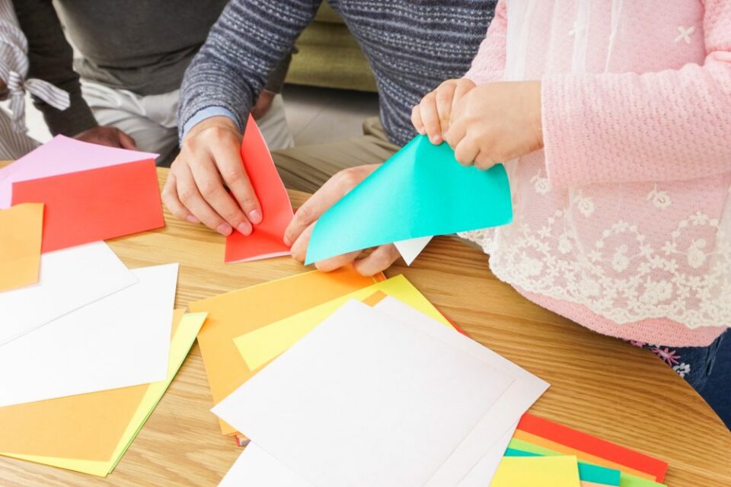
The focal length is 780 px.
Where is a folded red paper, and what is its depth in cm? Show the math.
Location: (95, 203)
Endpoints: (13, 203), (159, 195)
Apparent size = sqrt((159 - 13)^2 + (203 - 195)^2) = 146 px
Physical size ≈ 15.2 cm
Depth = focal length * physical size / apparent size = 780 * 15.2 / 146 = 81.2 cm
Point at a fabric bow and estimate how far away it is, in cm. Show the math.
Location: (35, 90)
Endpoints: (10, 100), (67, 93)
Apparent size = sqrt((67 - 10)^2 + (100 - 93)^2) = 57 px
Physical size ≈ 7.6 cm
Depth = focal length * physical size / apparent size = 780 * 7.6 / 57 = 104.0 cm
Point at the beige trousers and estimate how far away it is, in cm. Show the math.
Location: (333, 157)
Endpoints: (279, 174), (387, 139)
Apparent size = sqrt((387 - 279)^2 + (174 - 139)^2) = 114 px
Physical size ≈ 15.8 cm
Depth = focal length * physical size / apparent size = 780 * 15.8 / 114 = 108.1 cm
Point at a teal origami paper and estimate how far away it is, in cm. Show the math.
Location: (413, 202)
Endpoints: (313, 230), (506, 176)
Apparent size = sqrt((506 - 313)^2 + (230 - 176)^2) = 200 px
Physical size ≈ 16.4 cm
Depth = focal length * physical size / apparent size = 780 * 16.4 / 200 = 64.0 cm
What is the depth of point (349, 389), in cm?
61.4
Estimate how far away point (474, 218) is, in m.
0.611
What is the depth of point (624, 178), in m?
0.604
